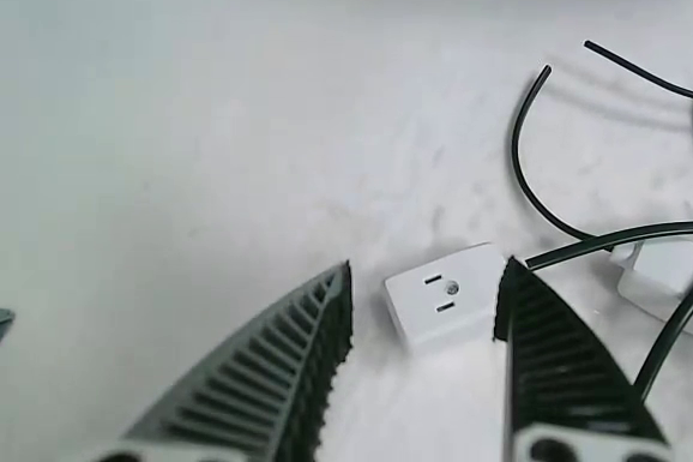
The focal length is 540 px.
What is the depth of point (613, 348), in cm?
18.8
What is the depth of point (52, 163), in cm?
23.4
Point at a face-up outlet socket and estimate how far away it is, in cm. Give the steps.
Position in the image: (443, 298)
Endpoints: (437, 260), (465, 335)
Size in pixels = √((465 − 437)² + (335 − 260)²) = 80 px
Actual size ≈ 2.6 cm
Distance from the camera = focal length × actual size / size in pixels = 540 × 2.6 / 80 = 17.6 cm
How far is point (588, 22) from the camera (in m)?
0.27
